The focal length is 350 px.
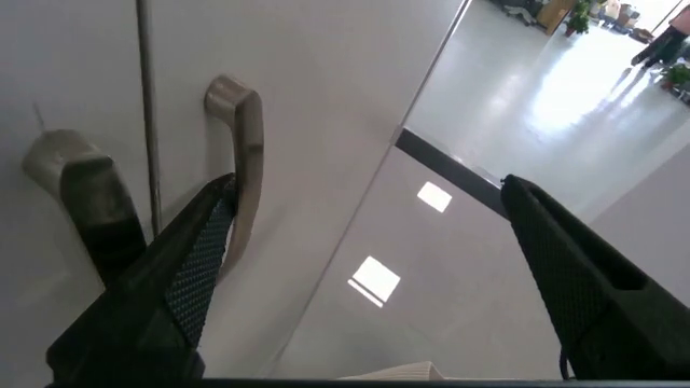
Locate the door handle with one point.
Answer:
[243,136]

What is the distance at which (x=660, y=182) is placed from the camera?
42.90 inches

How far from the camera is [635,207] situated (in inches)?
42.92
